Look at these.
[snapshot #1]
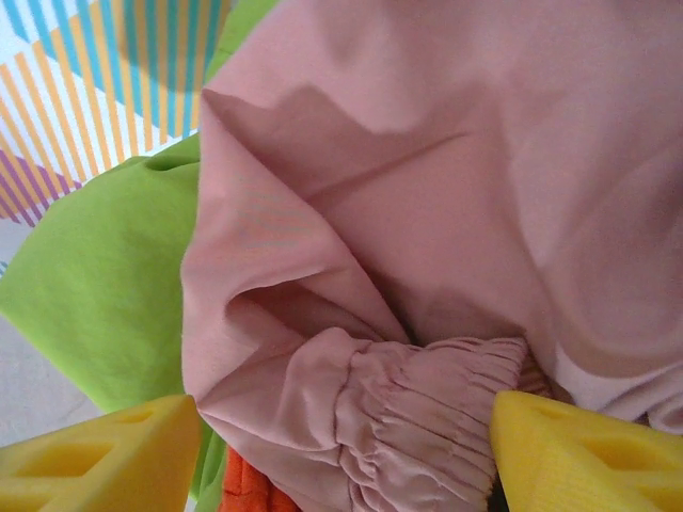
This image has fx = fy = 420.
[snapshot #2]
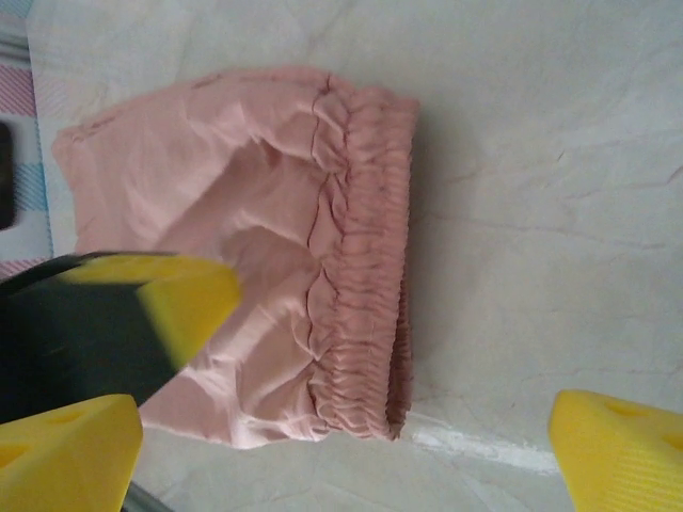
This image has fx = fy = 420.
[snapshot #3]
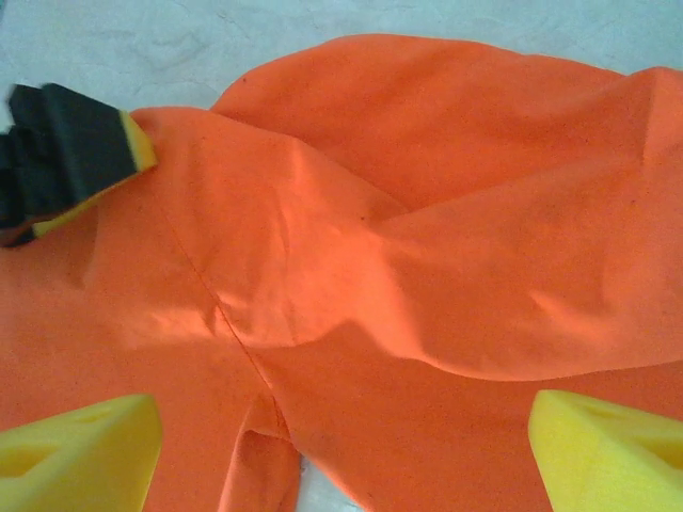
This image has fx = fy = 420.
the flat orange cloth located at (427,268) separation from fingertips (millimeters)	145
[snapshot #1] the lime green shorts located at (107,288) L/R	left
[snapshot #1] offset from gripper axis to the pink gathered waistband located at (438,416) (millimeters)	right 23 and down 7
